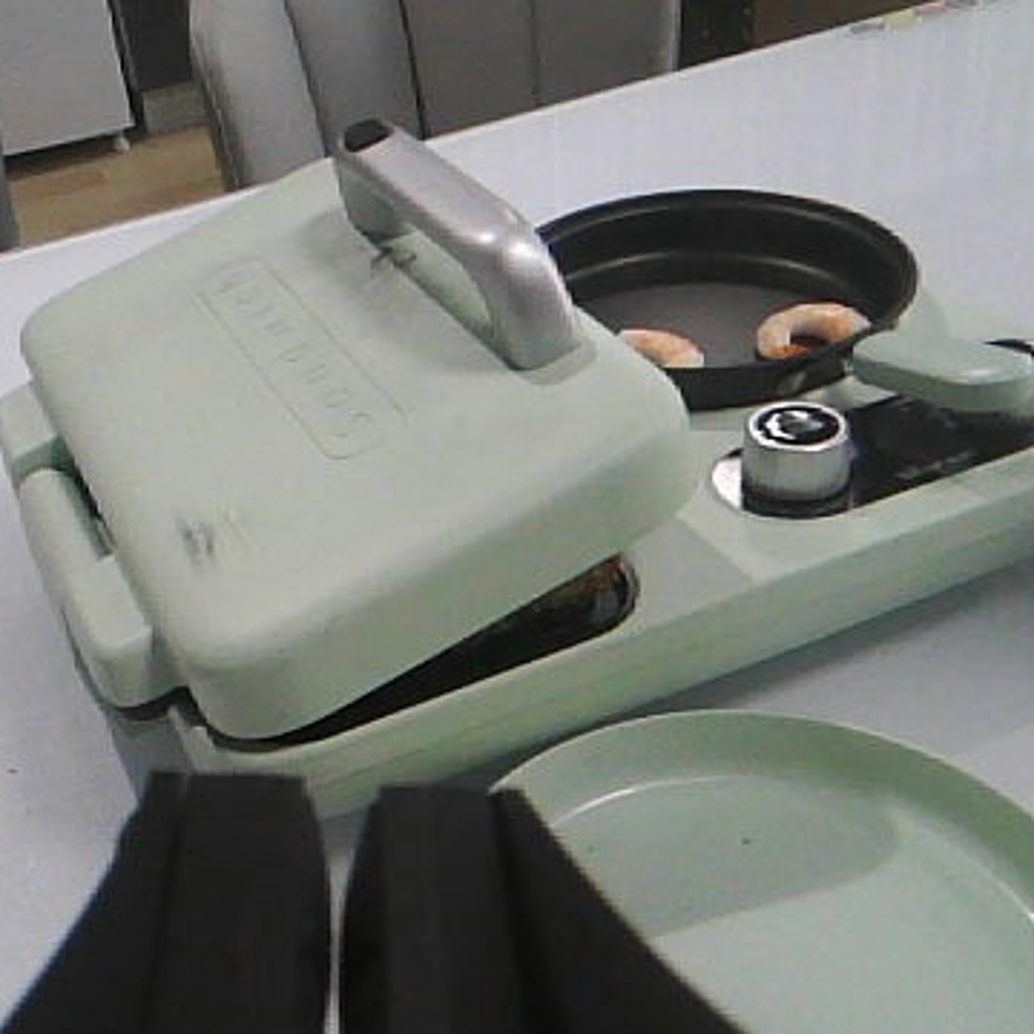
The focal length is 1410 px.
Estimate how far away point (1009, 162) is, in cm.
80.8
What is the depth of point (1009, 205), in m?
0.762
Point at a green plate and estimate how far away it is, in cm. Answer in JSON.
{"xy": [868, 909], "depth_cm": 39.1}
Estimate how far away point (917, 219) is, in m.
0.760
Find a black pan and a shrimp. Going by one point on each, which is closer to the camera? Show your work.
Black pan: at (696, 262), depth ≈ 62.3 cm
Shrimp: at (797, 328), depth ≈ 55.2 cm
Depths: 55.2 < 62.3
Answer: shrimp
